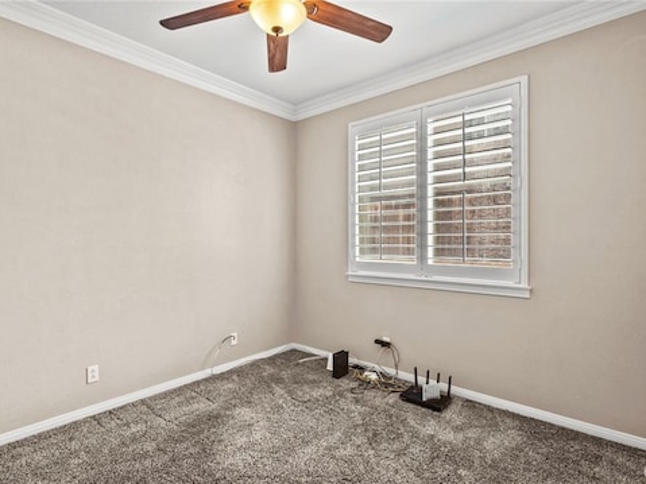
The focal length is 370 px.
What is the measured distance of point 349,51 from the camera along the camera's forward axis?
2.74 m

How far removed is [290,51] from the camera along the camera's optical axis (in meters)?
2.72

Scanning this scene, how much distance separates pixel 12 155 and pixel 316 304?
2680mm

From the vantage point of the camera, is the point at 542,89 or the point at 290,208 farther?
the point at 290,208

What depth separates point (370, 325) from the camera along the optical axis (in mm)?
3364

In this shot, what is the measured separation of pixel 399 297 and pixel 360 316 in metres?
0.45

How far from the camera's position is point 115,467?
187cm

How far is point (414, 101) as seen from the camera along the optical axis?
307cm

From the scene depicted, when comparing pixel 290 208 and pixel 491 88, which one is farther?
pixel 290 208

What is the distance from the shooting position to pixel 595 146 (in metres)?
2.31

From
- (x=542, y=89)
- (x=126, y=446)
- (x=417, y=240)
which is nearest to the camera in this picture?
(x=126, y=446)

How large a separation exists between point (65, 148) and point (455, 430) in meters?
3.00

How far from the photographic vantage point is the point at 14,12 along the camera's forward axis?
2.04 meters

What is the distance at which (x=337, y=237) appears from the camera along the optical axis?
3.60 m

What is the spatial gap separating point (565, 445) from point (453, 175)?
1.81 m

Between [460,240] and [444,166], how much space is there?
0.57 m

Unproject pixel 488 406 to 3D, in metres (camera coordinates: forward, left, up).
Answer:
(2.67, -1.15, -1.15)

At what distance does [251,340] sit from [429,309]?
1.66 metres

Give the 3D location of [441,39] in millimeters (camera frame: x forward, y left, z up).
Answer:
(2618, -809, 1391)

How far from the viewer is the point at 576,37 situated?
2.37 metres

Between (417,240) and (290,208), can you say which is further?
(290,208)

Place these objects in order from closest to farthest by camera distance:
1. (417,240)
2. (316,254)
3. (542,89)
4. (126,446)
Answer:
(126,446) < (542,89) < (417,240) < (316,254)

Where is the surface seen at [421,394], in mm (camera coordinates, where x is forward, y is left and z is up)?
(2708, -696, -1089)
